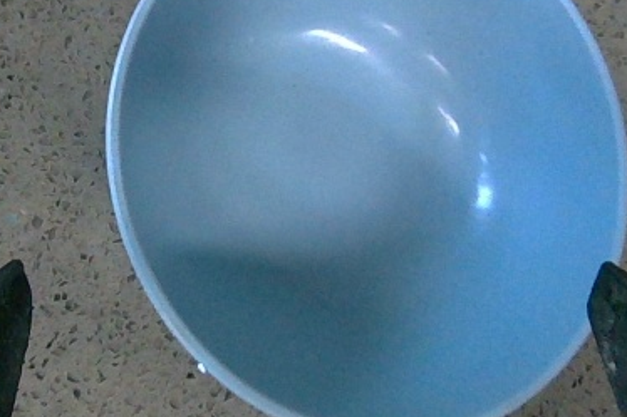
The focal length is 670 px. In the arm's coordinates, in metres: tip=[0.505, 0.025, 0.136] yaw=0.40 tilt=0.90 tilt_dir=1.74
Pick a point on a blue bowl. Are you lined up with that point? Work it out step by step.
Blue bowl: pixel (369, 156)
Spot straight below the gripper: (170, 331)
Error right in the picture ≈ 0.059 m
Error up in the picture ≈ 0.054 m
Picture right, in the arm's axes = (cos(yaw), sin(yaw)) = (cos(0.40), sin(0.40)) = (0.921, 0.389)
Picture up, in the arm's axes = (-sin(yaw), cos(yaw)) = (-0.389, 0.921)
Move = error right × picture right + error up × picture up = 0.059 × (0.921, 0.389) + 0.054 × (-0.389, 0.921) = (0.033, 0.073) m
Target = tip + move = (0.505, 0.025) + (0.033, 0.073) = (0.538, 0.098) m
Distance to move = √(0.033² + 0.073²) = 0.080 m
Lined up (within 0.02 m)? 0.080 ≥ 0.02, so no
